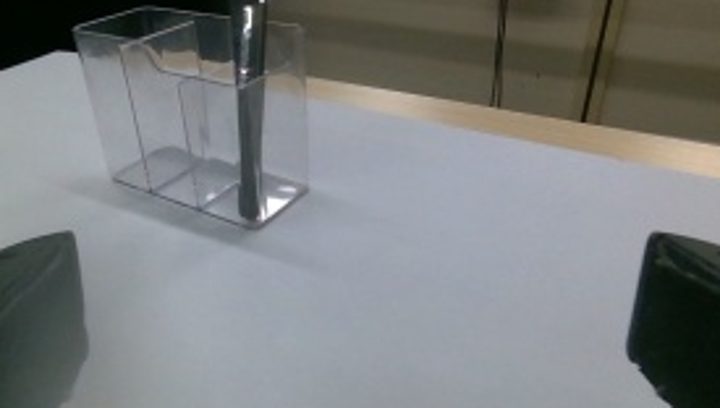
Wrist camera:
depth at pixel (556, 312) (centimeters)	26.2
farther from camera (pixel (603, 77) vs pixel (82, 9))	pixel (603, 77)
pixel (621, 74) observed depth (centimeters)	141.3
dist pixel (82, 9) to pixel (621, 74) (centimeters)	123.1
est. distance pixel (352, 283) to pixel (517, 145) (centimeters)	19.0
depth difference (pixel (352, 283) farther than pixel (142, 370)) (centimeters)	5.1
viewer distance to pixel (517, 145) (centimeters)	40.9
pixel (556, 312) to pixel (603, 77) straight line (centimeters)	132.2
